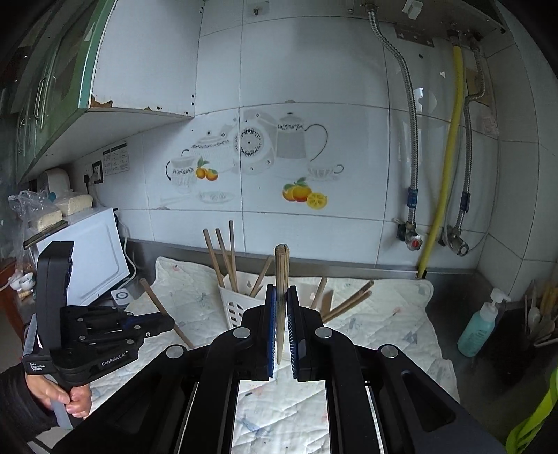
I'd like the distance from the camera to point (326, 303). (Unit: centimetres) 34.5 cm
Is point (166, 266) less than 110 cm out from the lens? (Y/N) Y
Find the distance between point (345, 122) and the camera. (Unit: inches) 15.2 in
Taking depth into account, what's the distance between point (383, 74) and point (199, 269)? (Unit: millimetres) 671 mm
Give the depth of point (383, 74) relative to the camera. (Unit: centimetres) 31.9 cm
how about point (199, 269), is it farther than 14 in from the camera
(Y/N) Y
